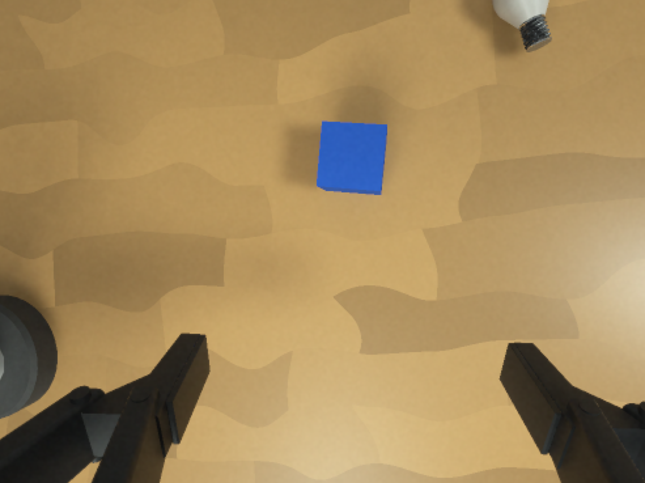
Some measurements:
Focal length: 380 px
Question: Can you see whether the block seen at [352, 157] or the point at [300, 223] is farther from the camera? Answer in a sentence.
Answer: I think the point at [300, 223].

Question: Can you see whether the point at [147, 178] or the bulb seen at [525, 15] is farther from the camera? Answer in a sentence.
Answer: I think the point at [147, 178].

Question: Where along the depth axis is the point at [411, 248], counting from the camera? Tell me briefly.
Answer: Looks like 24.6cm.

